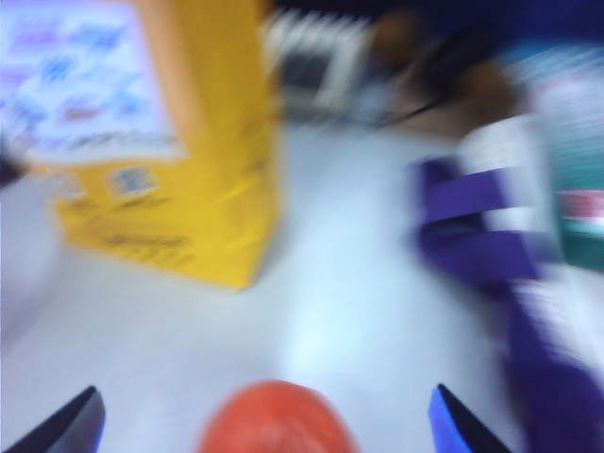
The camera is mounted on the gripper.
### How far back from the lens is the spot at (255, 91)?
Close to 24.8 cm.

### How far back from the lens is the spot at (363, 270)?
Close to 32.8 cm.

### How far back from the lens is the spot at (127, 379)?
Close to 26.6 cm.

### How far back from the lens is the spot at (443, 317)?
Close to 30.0 cm.

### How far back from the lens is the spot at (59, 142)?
Close to 22.3 cm.

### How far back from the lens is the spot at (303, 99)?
Close to 42.5 cm.

